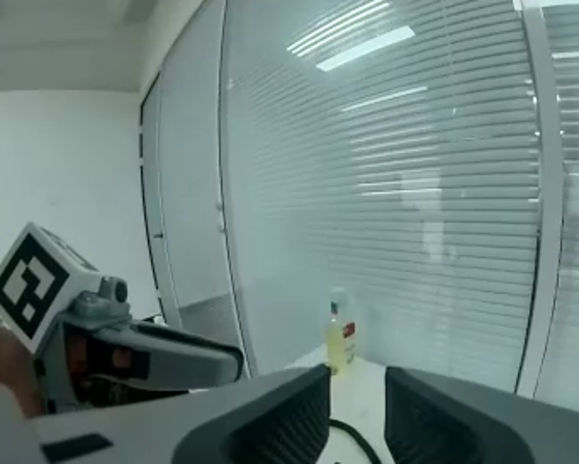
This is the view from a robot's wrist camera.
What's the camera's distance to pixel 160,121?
I'd say 1.963 m.
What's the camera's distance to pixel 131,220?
I'd say 2.703 m.
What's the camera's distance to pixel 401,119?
I'd say 0.492 m.
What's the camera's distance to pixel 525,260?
I'd say 0.326 m.
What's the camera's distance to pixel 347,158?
I'd say 0.619 m.
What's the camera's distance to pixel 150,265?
I'd say 2.778 m.
